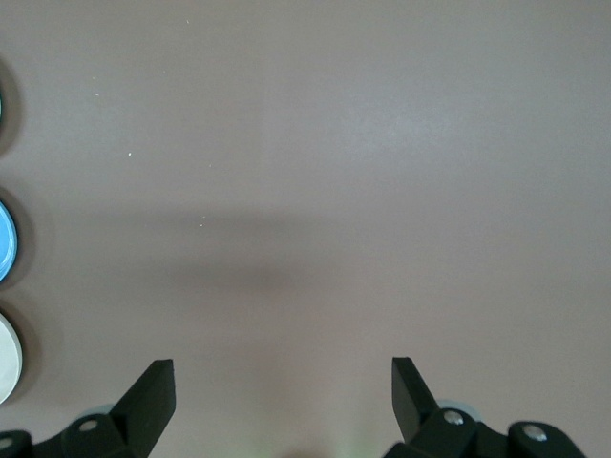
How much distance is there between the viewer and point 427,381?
0.626 m

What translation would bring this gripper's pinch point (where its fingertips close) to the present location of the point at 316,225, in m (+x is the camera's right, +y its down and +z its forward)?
(0.024, -0.067, 0.426)

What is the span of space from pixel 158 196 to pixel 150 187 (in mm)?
19

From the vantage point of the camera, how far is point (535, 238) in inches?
22.57

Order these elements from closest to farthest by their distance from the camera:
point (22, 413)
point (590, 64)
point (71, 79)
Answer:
point (590, 64) < point (71, 79) < point (22, 413)

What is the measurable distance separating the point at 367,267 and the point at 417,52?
1.089 ft

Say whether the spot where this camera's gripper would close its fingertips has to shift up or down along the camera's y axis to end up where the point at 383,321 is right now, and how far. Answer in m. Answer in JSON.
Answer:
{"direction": "down", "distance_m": 0.090}

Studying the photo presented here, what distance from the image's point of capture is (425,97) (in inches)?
21.52

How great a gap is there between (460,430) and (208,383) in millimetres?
632

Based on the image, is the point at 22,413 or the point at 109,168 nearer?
the point at 109,168

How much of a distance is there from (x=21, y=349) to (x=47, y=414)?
0.439 ft

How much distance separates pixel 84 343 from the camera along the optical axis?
65.1cm

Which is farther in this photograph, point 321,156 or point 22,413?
point 22,413

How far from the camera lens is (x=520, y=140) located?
550 millimetres

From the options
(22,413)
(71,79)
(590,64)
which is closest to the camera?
(590,64)

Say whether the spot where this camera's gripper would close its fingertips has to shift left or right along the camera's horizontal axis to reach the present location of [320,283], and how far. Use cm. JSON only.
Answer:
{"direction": "right", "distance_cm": 3.1}

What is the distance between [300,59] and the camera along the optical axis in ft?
1.796

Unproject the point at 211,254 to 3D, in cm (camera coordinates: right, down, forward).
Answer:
(-15.9, 3.9, 60.8)

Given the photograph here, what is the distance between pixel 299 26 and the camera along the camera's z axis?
540 mm

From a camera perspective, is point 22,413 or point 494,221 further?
point 22,413

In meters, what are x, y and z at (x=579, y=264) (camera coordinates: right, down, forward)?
(0.427, 0.054, 0.577)

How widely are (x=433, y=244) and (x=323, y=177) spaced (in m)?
0.205

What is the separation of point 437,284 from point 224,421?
44.7 centimetres

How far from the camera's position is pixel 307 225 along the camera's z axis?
591mm

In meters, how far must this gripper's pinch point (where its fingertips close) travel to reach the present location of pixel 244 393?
0.546

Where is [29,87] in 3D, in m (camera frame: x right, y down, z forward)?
(-0.440, -0.226, 0.578)

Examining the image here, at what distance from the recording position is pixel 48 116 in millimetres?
584
